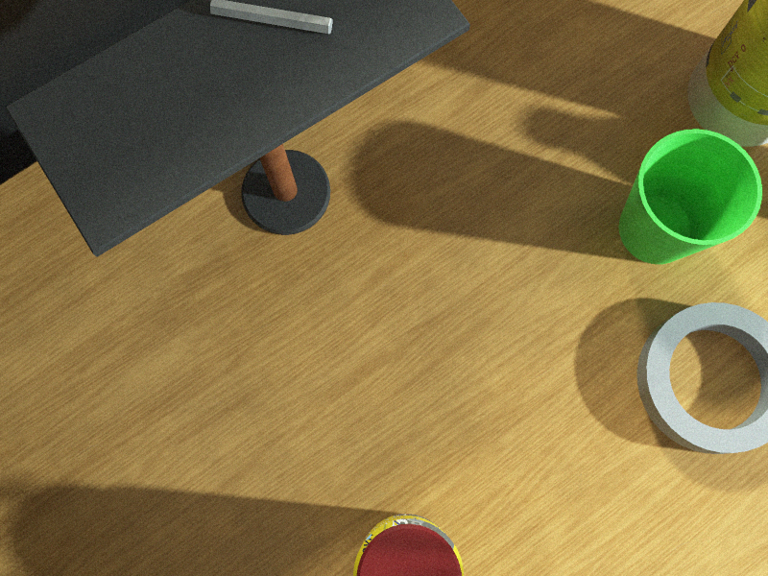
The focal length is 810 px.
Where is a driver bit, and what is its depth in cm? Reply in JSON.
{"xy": [271, 15], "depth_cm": 44.2}
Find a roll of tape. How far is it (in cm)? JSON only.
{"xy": [662, 392], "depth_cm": 57.9}
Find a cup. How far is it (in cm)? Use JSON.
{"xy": [689, 197], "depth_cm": 61.7}
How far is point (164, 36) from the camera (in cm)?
44.9
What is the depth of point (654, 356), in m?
0.585
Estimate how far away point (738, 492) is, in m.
0.586
